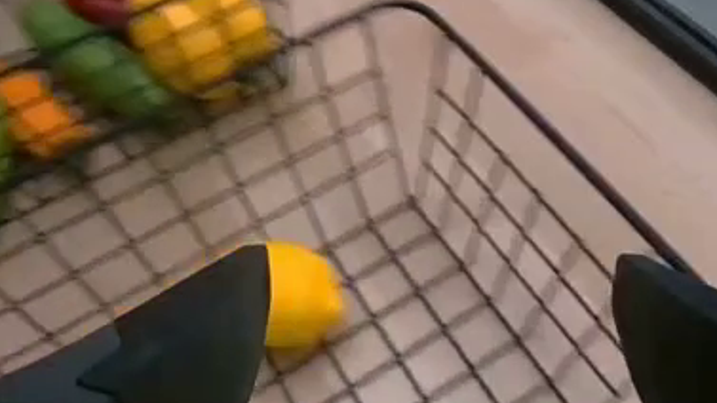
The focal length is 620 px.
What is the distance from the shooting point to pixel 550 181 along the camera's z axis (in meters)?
0.37

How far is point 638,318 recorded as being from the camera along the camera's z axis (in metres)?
0.10

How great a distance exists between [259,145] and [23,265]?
0.16 m

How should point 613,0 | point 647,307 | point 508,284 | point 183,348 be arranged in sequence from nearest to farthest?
point 183,348
point 647,307
point 508,284
point 613,0

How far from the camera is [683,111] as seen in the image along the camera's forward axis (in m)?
0.38

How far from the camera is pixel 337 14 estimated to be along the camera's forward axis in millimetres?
465

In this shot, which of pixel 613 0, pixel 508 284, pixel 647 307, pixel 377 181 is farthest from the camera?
pixel 613 0

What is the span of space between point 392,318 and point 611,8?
0.28 meters

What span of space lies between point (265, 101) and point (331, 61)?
5.7cm

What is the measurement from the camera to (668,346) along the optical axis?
0.290ft

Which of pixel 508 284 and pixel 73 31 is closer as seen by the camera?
pixel 508 284

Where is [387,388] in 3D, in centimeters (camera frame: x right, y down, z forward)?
(1.5, 9.4, 31.6)

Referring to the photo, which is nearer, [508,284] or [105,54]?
[508,284]

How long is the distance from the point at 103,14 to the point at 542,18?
30.7 centimetres

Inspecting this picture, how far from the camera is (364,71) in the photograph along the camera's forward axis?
0.43 meters

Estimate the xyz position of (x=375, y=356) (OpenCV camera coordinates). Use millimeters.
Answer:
(9, 80, 325)

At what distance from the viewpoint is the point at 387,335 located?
0.33 meters

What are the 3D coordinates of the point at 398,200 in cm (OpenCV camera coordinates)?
(2.4, -0.1, 37.2)

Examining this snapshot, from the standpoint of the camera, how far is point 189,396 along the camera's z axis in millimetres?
76

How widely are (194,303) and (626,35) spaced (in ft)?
1.38

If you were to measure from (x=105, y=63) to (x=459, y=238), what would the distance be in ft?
0.81

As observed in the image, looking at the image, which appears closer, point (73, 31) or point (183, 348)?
point (183, 348)

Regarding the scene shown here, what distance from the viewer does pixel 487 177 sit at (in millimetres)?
374
